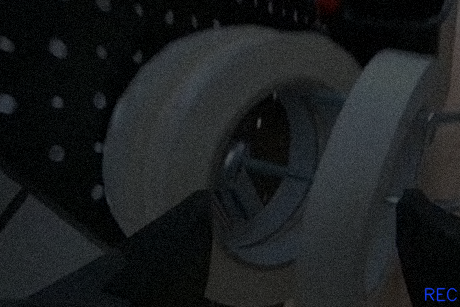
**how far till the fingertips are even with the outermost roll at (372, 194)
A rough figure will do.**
2cm

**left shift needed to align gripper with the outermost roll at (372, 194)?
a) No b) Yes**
a

